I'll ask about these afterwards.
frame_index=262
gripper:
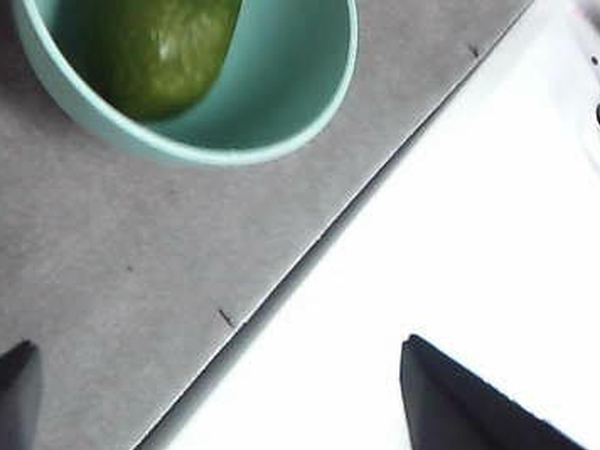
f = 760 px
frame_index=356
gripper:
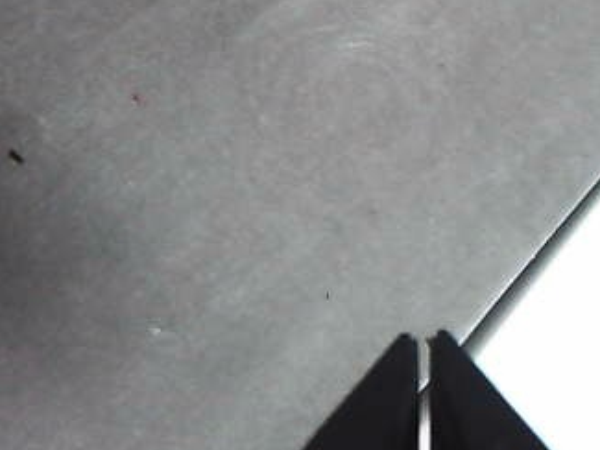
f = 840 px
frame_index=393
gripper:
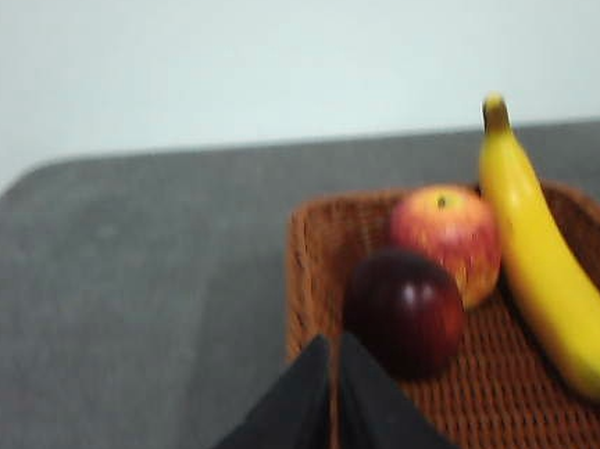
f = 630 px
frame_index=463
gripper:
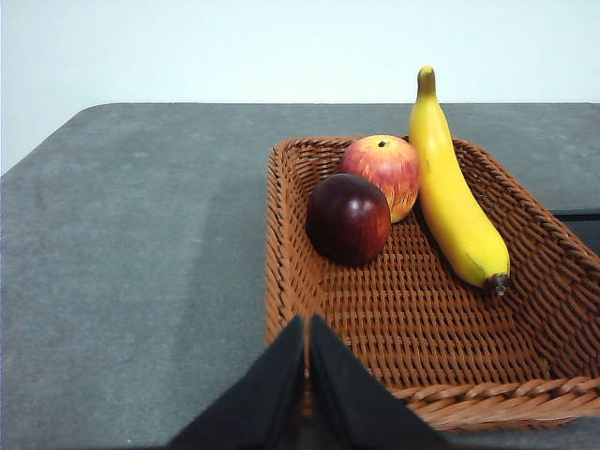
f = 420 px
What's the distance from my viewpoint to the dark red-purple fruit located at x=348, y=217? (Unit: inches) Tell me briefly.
11.6 inches.

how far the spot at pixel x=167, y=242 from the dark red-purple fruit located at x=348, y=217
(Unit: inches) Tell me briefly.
Looks like 6.3 inches.

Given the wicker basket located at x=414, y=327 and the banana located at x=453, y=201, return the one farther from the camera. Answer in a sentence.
I think the banana.

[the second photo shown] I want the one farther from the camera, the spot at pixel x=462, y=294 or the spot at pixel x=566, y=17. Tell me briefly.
Farther: the spot at pixel x=566, y=17

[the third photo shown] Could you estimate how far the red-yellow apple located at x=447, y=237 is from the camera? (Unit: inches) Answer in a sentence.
The red-yellow apple located at x=447, y=237 sits about 13.7 inches away.

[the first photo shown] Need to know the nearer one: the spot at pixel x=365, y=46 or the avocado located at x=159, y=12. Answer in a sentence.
The avocado located at x=159, y=12 is closer to the camera.

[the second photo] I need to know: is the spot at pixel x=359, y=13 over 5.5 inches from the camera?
yes

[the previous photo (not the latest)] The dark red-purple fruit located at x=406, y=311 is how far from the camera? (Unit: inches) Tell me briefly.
Depth: 12.1 inches.

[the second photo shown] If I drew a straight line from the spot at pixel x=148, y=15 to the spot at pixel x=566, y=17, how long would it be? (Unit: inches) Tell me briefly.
7.5 inches or so.

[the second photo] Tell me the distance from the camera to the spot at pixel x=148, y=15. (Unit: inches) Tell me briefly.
12.2 inches, roughly.

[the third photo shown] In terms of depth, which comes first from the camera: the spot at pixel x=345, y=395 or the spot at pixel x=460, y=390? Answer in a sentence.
The spot at pixel x=345, y=395 is the nearer one.

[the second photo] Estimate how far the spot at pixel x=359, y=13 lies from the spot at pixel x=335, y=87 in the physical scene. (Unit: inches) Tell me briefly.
Around 1.4 inches.

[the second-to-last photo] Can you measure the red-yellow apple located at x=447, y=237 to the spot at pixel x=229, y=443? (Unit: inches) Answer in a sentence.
The distance is about 11.0 inches.

